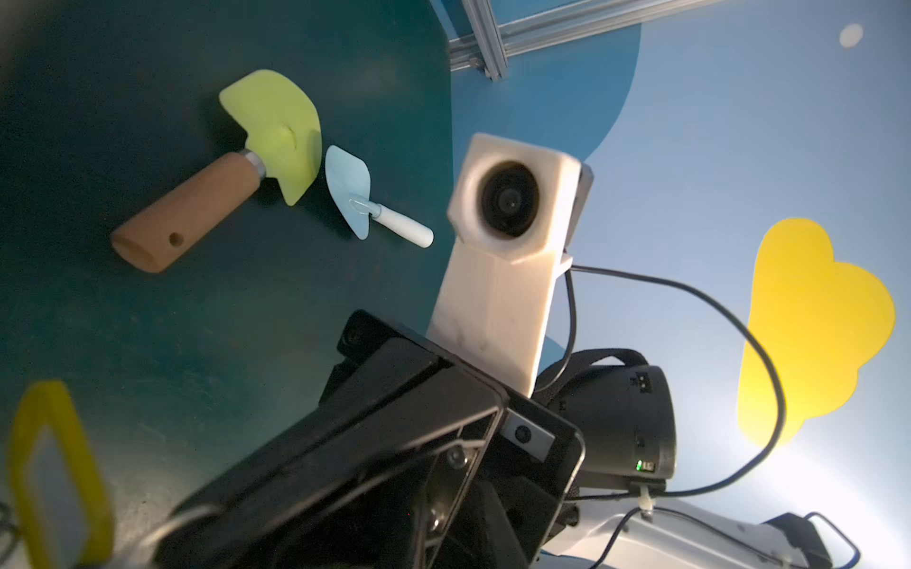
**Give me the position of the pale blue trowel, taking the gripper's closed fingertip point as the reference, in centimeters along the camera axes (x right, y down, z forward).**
(-9.1, -17.3, 19.2)

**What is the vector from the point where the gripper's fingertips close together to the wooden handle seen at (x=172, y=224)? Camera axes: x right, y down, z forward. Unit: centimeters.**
(-13.3, -9.2, 6.0)

